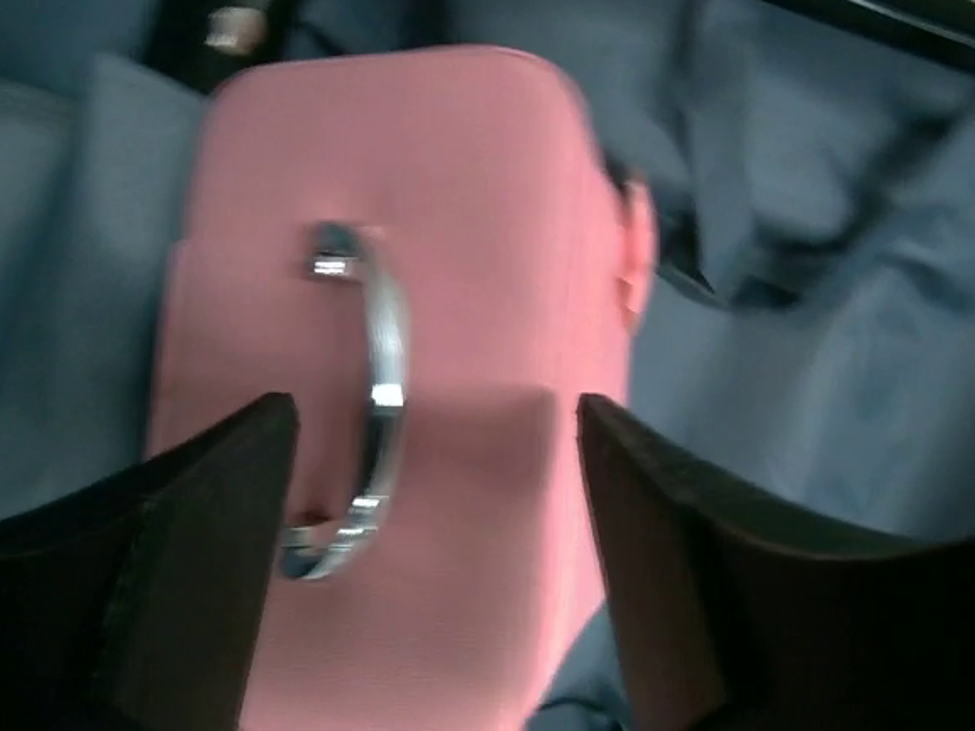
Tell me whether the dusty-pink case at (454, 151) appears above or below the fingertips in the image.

In the image, the dusty-pink case at (454, 151) is above the fingertips.

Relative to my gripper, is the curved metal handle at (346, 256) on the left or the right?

I'm going with left.

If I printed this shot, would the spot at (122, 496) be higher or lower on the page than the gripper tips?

In the shot, the spot at (122, 496) appears lower than the gripper tips.

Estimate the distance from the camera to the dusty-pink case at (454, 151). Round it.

Looks like 17 cm.

